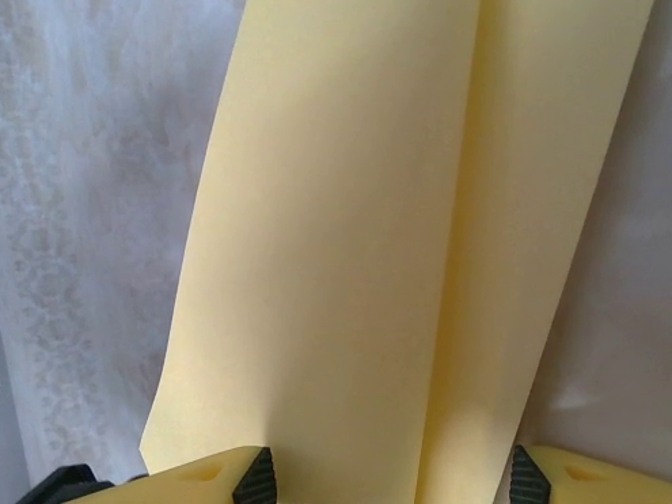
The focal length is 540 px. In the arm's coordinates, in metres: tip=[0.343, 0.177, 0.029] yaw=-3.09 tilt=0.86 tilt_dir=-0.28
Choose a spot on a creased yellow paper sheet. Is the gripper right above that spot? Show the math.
Creased yellow paper sheet: pixel (302, 343)
Going straight down, the gripper lands at: (454, 441)
Gap right in the picture ≈ -0.032 m
Gap up in the picture ≈ 0.016 m
Picture right, in the arm's axes = (cos(yaw), sin(yaw)) = (cos(-3.09), sin(-3.09)) = (-0.999, -0.052)
Picture up, in the arm's axes = (-sin(yaw), cos(yaw)) = (0.052, -0.999)
Move = gap right * picture right + gap up * picture up = -0.032 * (-0.999, -0.052) + 0.016 * (0.052, -0.999) = (0.033, -0.014) m
Target = tip + move = (0.343, 0.177) + (0.033, -0.014) = (0.376, 0.163) m
Length of the move = sqrt(0.033^2 + (-0.014)^2) = 0.036 m
Lined up (within 0.02 m)? 0.036 >= 0.02, so no
